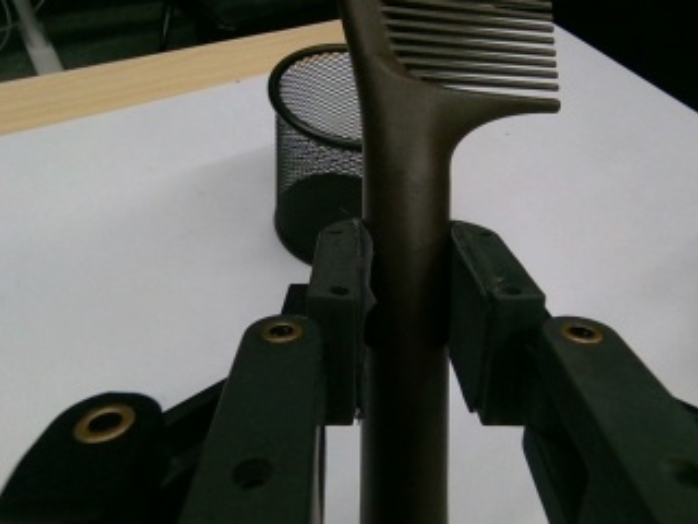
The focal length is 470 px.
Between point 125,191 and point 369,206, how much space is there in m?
0.268

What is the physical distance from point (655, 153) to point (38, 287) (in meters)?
0.481

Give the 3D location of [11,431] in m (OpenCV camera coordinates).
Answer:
(-0.148, 0.074, 0.214)

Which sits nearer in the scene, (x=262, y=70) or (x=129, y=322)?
(x=129, y=322)

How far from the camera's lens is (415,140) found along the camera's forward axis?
8.7 centimetres

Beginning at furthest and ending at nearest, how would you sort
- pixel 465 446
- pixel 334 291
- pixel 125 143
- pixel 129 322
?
pixel 125 143 → pixel 129 322 → pixel 465 446 → pixel 334 291

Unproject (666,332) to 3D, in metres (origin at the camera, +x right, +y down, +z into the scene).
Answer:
(0.203, 0.045, 0.290)

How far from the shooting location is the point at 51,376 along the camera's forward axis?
23.1cm

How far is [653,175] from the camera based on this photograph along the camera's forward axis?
0.390 m

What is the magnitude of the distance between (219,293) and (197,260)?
0.027 metres

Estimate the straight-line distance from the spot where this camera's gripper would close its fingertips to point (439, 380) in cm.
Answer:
2.7

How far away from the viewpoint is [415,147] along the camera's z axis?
0.286ft

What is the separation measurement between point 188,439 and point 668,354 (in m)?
0.307

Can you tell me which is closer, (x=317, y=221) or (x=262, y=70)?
(x=317, y=221)

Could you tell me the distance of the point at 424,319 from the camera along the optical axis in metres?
0.089

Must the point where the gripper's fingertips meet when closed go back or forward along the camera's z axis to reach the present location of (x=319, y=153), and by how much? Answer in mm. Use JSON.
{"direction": "forward", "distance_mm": 112}

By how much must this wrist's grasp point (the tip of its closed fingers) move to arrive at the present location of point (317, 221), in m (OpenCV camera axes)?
(-0.034, -0.029, 0.153)

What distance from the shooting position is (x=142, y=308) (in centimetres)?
26.0

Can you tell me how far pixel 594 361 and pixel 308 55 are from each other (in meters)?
0.236

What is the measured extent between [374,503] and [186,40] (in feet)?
4.048

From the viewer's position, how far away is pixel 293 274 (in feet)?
0.938

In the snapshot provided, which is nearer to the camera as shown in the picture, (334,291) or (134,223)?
(334,291)

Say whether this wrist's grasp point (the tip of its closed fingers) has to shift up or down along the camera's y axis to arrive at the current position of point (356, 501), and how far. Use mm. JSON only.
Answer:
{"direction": "down", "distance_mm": 101}

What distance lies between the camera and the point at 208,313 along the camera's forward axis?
0.263 m

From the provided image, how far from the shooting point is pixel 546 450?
6.9 centimetres

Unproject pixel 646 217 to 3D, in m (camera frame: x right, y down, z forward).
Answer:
(0.233, -0.035, 0.356)

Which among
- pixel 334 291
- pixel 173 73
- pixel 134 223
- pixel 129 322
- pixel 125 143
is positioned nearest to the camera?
pixel 334 291
